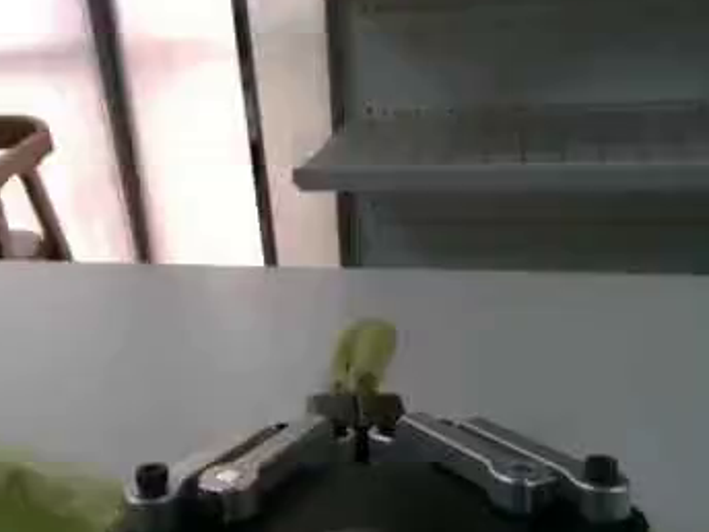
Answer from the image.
Can you see whether pixel column 11, row 25 or pixel column 609, row 355 is farther from the camera? Answer: pixel column 11, row 25
What depth does the camera see pixel column 254, row 219 at? In centimeters, please. Answer: around 184 cm
Would pixel column 341, row 238 be farther from the viewpoint than pixel column 670, row 337? Answer: yes
Report the depth value at pixel column 635, row 489. In centimeters, please. Answer: around 30 cm
Estimate the camera's range to pixel column 520, row 231. In centimeters, please. Answer: around 141 cm
